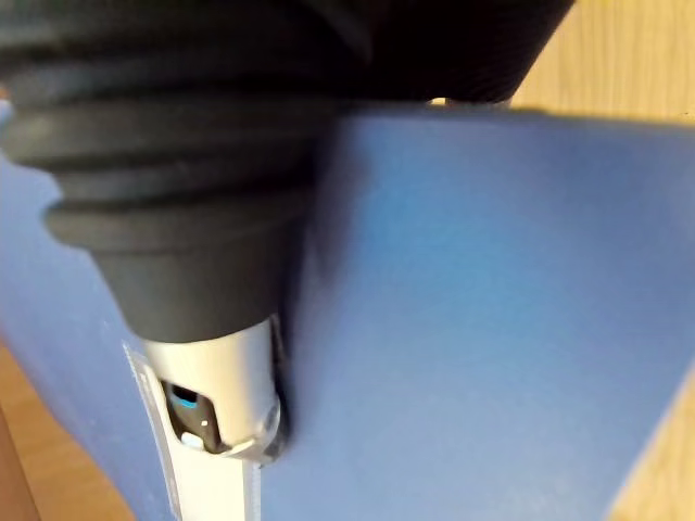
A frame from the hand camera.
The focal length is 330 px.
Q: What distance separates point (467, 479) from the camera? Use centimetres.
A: 9.7 cm.
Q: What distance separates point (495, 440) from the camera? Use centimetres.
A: 8.7 cm.
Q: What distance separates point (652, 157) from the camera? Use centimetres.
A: 4.2 cm.
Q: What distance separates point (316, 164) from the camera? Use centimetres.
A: 6.8 cm.
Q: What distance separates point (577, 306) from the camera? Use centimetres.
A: 6.0 cm.
